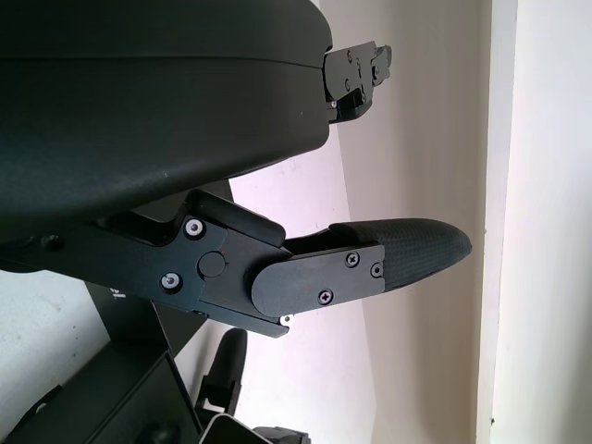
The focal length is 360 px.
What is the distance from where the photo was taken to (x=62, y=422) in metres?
0.139

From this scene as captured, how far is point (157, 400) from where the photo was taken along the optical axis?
0.164 meters

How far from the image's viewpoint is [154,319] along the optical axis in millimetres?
174

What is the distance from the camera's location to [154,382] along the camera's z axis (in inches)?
6.45

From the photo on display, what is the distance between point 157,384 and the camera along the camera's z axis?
165 mm

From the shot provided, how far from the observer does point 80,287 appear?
16.6cm
